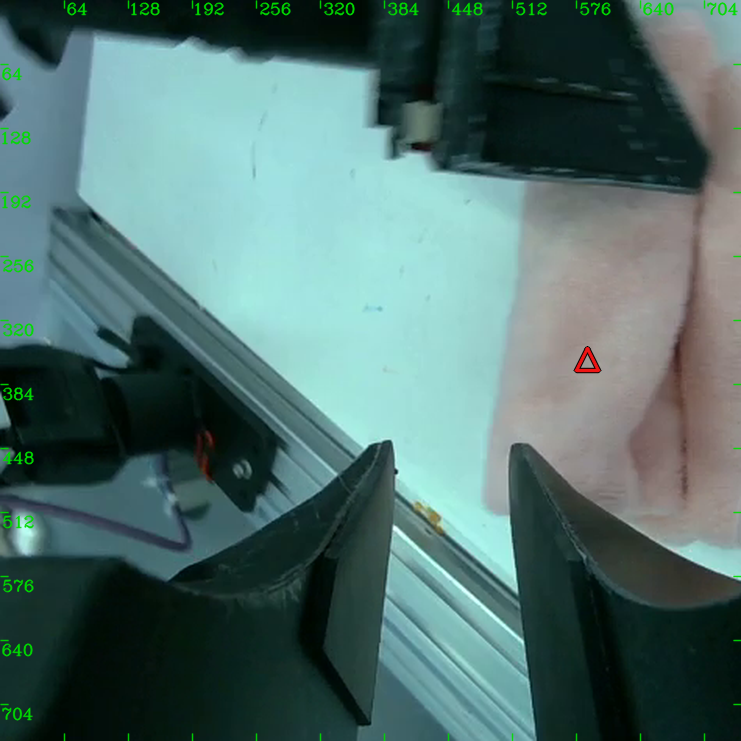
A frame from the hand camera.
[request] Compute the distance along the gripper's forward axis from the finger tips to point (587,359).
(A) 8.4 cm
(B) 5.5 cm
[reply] B
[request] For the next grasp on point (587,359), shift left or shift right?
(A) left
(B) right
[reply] B
